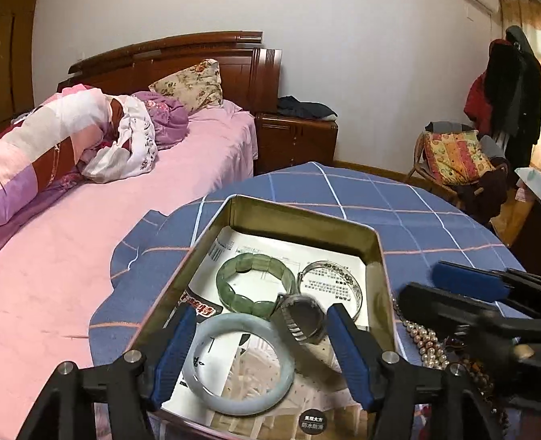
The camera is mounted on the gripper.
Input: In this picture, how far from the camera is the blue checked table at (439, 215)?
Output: 14in
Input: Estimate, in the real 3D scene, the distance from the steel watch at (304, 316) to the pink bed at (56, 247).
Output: 22in
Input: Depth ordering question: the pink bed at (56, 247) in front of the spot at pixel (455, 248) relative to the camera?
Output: No
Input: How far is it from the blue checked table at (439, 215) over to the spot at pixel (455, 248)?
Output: 3in
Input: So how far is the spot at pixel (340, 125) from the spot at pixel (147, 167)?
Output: 64in
